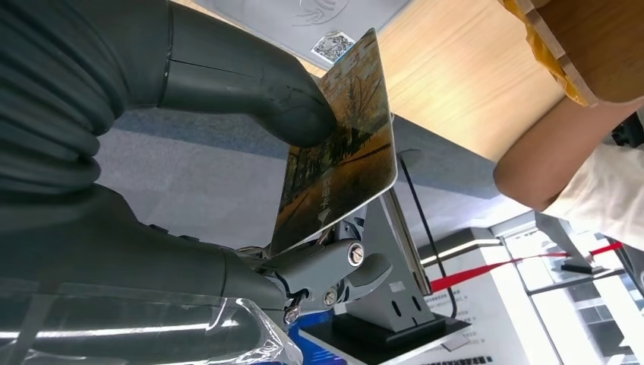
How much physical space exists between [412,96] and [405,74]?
38mm

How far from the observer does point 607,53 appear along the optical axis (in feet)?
0.452

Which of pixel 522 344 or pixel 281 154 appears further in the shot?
pixel 522 344

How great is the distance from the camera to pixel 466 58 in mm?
294

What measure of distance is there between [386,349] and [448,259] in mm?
4498

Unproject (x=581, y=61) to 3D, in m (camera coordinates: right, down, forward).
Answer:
(0.116, -0.056, 0.144)

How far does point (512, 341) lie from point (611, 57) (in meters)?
5.136

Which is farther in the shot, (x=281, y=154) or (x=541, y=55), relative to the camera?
(x=281, y=154)

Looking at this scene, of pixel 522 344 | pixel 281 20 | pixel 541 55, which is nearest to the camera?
pixel 541 55

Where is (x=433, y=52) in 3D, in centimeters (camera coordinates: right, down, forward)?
(9.5, -11.4, 27.6)

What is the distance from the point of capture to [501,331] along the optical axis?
14.109 ft

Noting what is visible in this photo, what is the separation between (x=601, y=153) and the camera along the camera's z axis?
0.468 meters

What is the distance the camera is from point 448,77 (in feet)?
1.016

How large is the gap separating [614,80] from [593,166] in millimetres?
422

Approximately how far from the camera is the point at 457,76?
0.313 meters

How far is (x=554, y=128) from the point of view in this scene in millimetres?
426

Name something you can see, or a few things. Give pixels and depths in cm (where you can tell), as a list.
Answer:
- card (342, 152)
- QR code (333, 47): 20.9 cm

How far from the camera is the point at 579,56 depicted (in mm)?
145
